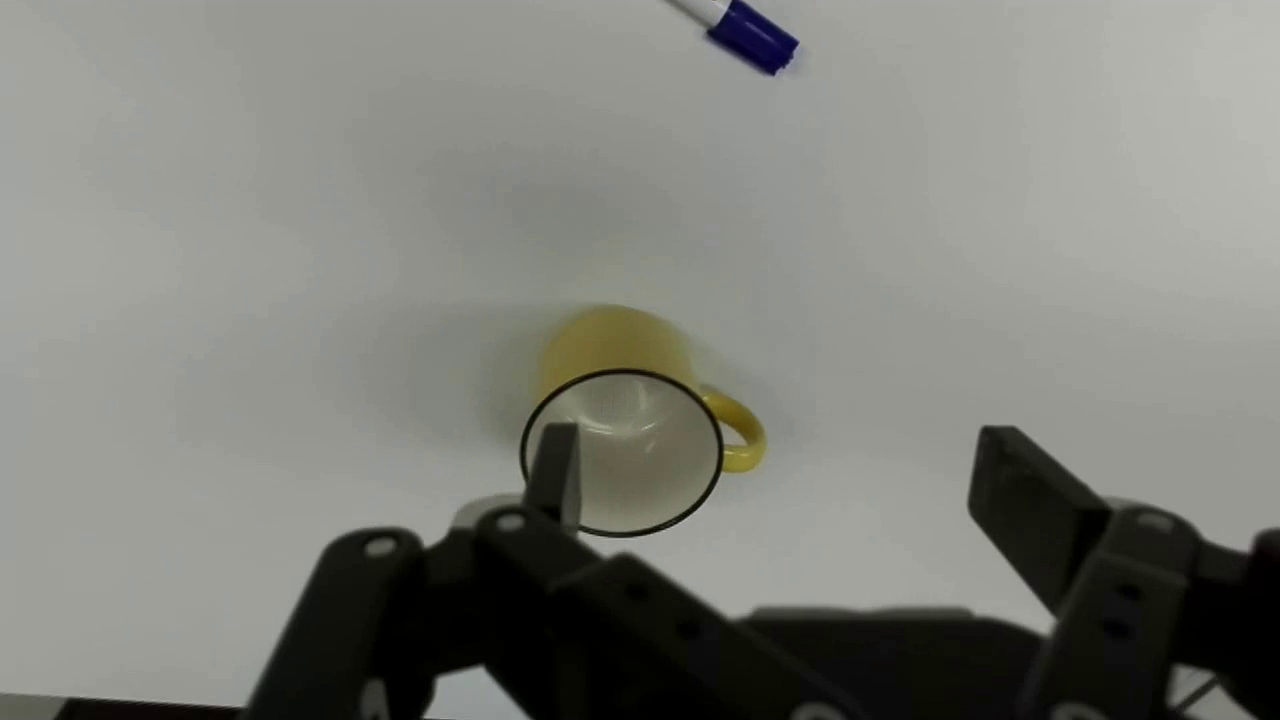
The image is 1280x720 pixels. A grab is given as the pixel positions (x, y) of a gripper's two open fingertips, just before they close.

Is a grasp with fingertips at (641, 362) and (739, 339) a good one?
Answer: No

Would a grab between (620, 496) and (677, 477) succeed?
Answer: No

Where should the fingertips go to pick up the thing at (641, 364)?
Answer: [[572, 506], [726, 467]]

